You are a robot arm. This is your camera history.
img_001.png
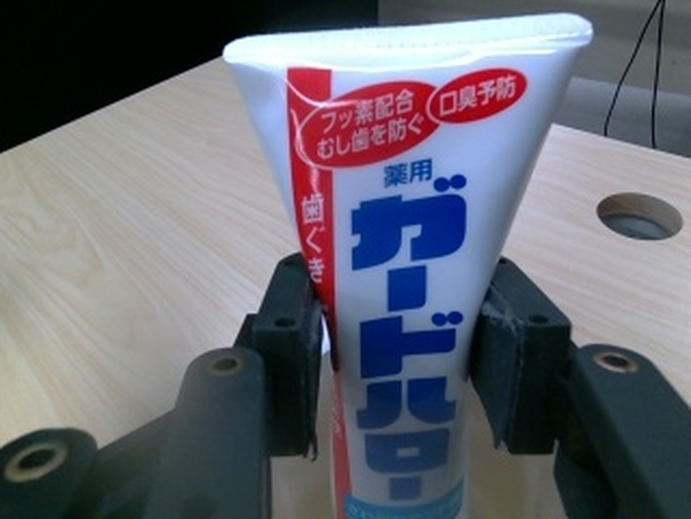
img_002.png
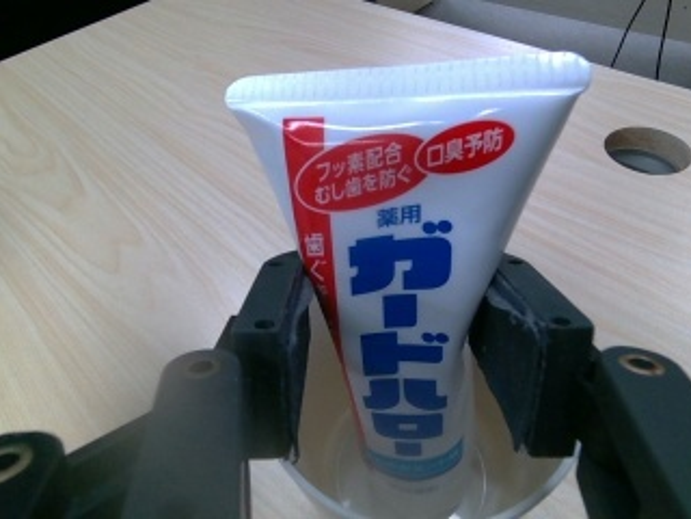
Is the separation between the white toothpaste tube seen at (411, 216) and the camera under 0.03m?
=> No.
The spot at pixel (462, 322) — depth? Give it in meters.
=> 0.087m.
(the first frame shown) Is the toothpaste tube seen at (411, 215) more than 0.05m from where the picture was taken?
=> Yes.
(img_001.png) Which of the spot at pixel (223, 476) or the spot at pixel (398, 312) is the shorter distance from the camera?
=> The spot at pixel (223, 476).
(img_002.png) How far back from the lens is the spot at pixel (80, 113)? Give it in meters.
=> 0.394m.
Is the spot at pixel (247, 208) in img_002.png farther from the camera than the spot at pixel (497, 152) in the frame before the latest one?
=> Yes.
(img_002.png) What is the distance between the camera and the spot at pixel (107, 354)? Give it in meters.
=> 0.234m.
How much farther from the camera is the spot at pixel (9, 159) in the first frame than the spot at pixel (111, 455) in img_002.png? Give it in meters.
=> 0.437m.
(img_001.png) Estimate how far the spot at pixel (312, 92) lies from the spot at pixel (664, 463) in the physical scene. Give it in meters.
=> 0.063m.
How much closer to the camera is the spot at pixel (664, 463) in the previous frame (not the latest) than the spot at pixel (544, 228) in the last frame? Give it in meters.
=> 0.204m.
